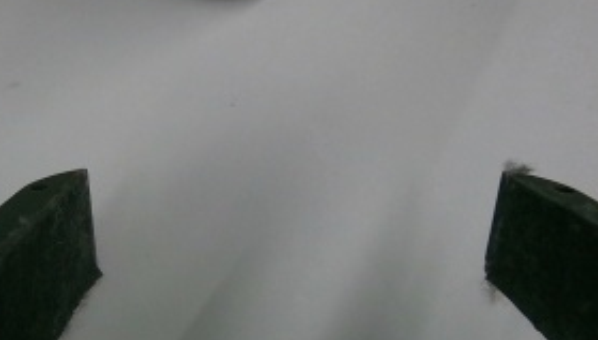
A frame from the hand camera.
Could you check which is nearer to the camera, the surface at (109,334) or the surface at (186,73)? The surface at (109,334)
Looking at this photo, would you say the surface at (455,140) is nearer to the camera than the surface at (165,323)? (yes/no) No
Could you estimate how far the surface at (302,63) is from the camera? 7 inches
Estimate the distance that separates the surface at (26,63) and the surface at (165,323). 4 inches
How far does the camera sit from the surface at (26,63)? 7 inches
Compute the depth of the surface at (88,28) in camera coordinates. 7 inches
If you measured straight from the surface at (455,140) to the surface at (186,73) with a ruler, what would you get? 4 inches
